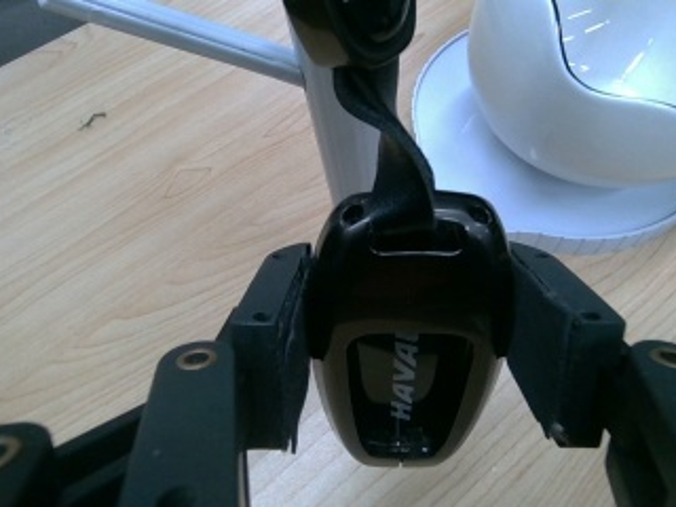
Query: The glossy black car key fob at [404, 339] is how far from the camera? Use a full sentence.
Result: The camera depth at the glossy black car key fob at [404, 339] is 9.4 centimetres.
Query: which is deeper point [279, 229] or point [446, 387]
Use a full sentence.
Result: Of point [279, 229] and point [446, 387], the camera is farther from point [279, 229].
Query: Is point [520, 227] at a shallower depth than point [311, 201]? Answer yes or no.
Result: yes
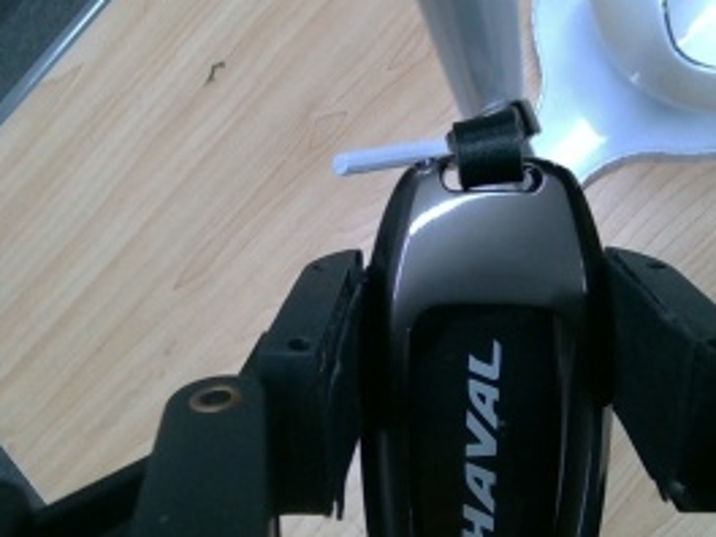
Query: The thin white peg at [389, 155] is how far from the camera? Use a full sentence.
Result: The camera depth at the thin white peg at [389, 155] is 19.7 centimetres.
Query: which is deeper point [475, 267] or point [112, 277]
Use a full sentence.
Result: Of point [475, 267] and point [112, 277], the camera is farther from point [112, 277].
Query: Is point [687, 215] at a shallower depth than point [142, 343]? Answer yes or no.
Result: yes
